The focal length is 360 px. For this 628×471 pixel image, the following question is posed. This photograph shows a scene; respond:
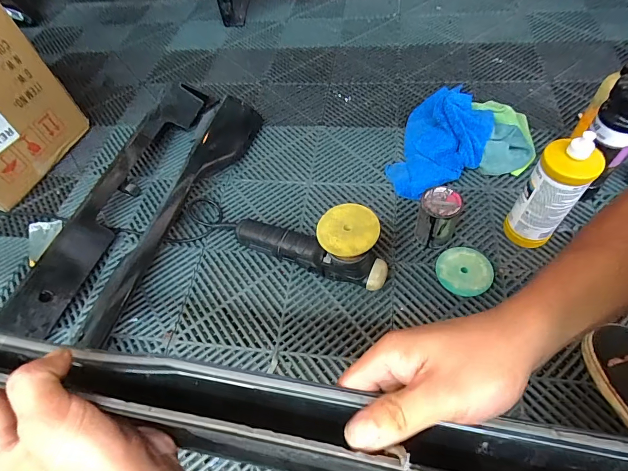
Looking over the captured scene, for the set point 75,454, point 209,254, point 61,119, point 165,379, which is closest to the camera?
point 75,454

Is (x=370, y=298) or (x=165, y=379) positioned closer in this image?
(x=165, y=379)

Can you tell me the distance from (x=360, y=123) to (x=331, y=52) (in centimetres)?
33.8

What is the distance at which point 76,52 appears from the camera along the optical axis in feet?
4.180

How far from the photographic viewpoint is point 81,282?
75.4 centimetres

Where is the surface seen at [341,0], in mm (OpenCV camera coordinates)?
(95, -799, 1257)

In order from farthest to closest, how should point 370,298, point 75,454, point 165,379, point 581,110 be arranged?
point 581,110 > point 370,298 > point 165,379 > point 75,454

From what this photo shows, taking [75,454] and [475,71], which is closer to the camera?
[75,454]

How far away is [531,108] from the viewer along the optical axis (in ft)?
2.950

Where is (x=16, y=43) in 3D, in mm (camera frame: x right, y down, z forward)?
(-650, -420, 824)

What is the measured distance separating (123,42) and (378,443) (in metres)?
1.514

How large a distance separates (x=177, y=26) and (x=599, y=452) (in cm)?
152.0

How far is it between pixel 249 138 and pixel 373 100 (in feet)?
1.136

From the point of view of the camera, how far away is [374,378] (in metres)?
0.227

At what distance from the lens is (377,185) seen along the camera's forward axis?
81.9 centimetres

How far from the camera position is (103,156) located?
97.9cm

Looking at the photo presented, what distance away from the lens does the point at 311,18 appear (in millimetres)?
1280

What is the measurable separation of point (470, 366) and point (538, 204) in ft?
1.640

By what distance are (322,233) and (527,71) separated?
31.94 inches

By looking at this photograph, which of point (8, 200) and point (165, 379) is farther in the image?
point (8, 200)

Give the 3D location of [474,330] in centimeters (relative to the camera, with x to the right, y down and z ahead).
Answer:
(9.5, 5.7, 21.1)

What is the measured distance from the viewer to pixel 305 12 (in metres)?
1.299

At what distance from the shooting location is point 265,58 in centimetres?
115.9
